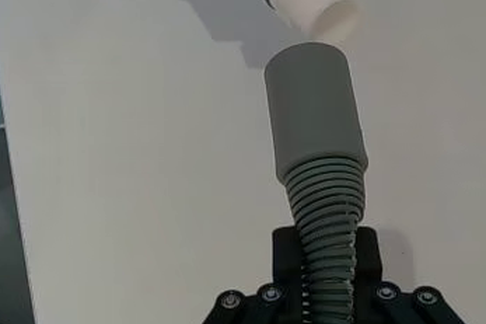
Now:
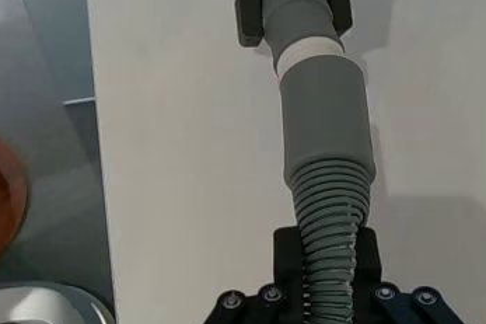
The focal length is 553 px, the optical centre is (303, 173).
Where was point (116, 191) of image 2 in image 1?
[28, 178]
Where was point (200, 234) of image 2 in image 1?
[115, 213]
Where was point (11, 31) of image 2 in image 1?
out of view
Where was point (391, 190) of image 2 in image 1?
hidden
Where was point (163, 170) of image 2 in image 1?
[74, 157]
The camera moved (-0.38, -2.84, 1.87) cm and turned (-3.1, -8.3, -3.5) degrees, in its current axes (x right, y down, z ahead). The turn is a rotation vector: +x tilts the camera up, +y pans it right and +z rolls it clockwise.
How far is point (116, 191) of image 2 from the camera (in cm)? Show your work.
Same point in image 1: (28, 178)
Lens distortion: small
Corrected for the turn = (28, 178) rotated by (3.1, 8.3, 3.5) degrees = (122, 135)
Shift in y = 135 - 191 = -56 px
Pixels from centre = 135 - 173 = -38 px
Depth = (focal length × move down - pixels from centre × move ahead) / shift = (553 × (-2.84) - (-38) × 1.87) / (-56) = (-1570.52 - (-71.06)) / (-56) = -1499.46 / (-56) = 26.8 cm
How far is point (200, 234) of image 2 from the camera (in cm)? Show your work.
Same point in image 1: (115, 213)
Lens distortion: small
Corrected for the turn = (115, 213) rotated by (3.1, 8.3, 3.5) degrees = (200, 173)
Shift in y = 173 - 234 = -61 px
Pixels from centre = 173 - 173 = 0 px
Depth = (focal length × move down - pixels from centre × move ahead) / shift = (553 × (-2.84) - 0 × 1.87) / (-61) = (-1570.52 - 0) / (-61) = -1570.52 / (-61) = 25.7 cm
